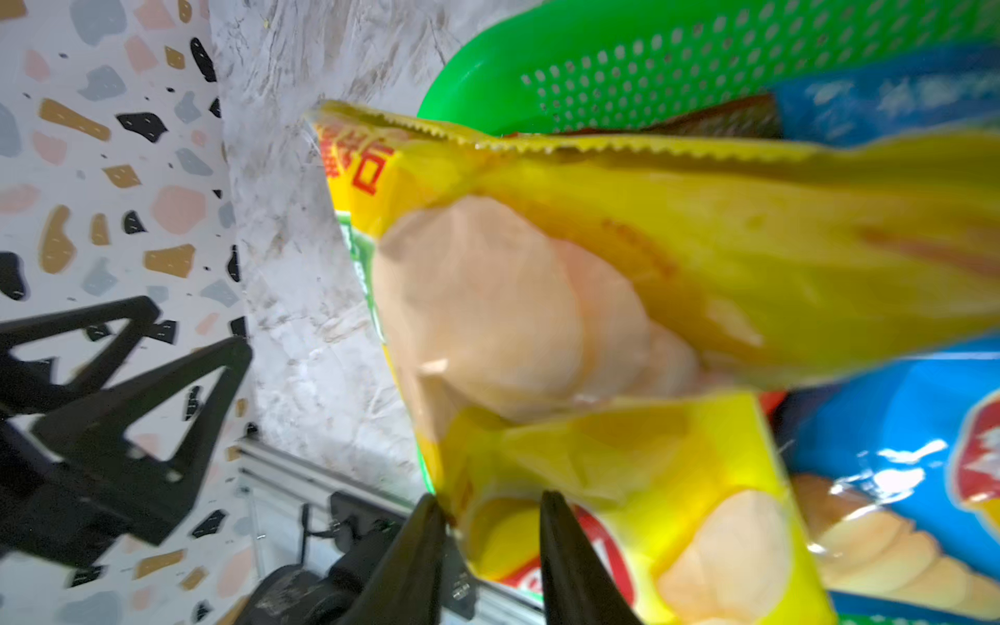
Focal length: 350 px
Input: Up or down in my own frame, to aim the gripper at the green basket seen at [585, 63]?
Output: Up
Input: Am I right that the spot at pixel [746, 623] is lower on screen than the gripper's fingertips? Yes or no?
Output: Yes
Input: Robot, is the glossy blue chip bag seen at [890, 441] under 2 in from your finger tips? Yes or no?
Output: No
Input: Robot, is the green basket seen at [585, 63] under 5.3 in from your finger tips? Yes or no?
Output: No
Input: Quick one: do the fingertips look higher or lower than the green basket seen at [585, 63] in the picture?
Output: Lower
